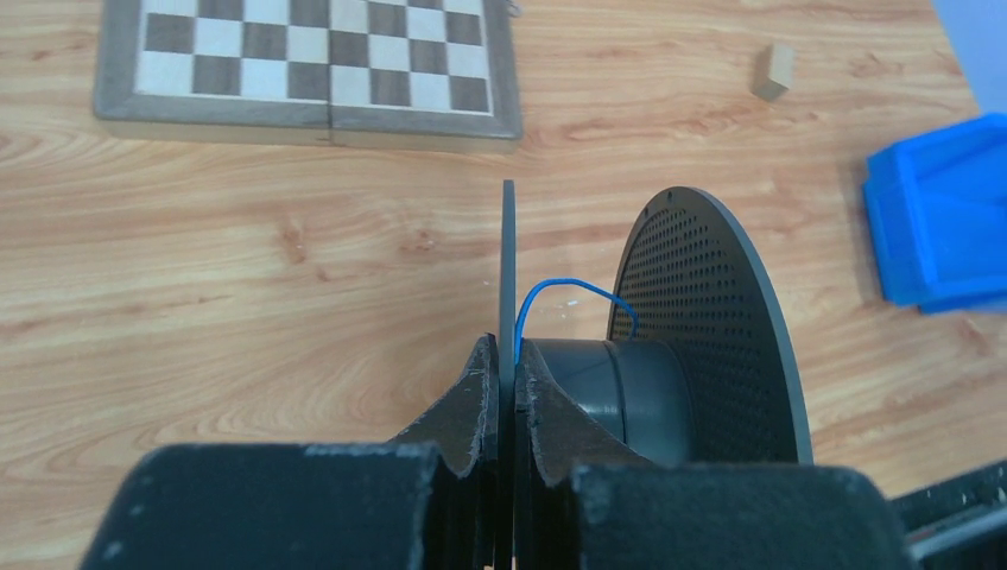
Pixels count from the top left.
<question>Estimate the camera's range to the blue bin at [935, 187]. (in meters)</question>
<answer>Around 0.526 meters.</answer>
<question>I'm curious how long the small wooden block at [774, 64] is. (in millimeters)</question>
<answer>close to 57 millimeters</answer>
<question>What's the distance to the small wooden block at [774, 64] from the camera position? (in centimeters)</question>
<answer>Roughly 50.0 centimeters.</answer>
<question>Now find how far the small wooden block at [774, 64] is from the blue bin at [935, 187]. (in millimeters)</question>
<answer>Looks like 215 millimeters.</answer>
